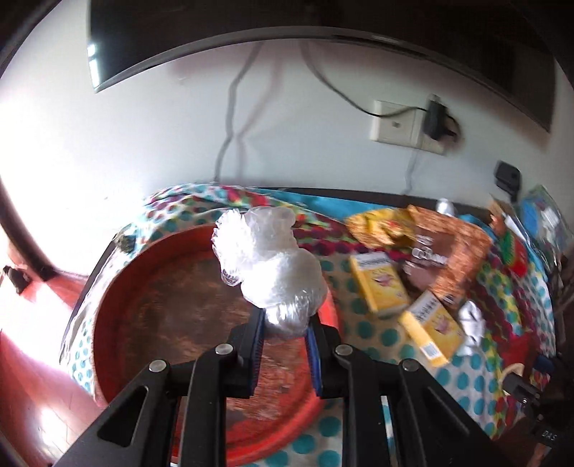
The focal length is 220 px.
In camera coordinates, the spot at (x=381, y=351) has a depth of 22.4 cm.
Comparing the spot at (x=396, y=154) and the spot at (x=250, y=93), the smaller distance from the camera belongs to the spot at (x=250, y=93).
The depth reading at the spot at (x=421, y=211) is 25.5 cm.
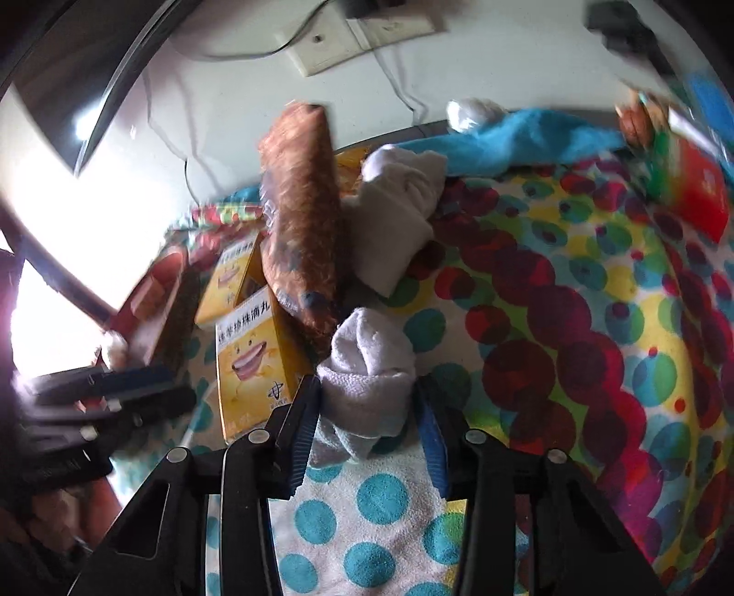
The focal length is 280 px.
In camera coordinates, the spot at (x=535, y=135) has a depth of 16.8 cm.
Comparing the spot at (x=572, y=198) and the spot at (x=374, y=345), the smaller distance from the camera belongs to the spot at (x=374, y=345).
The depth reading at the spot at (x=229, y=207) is 35.6 cm.
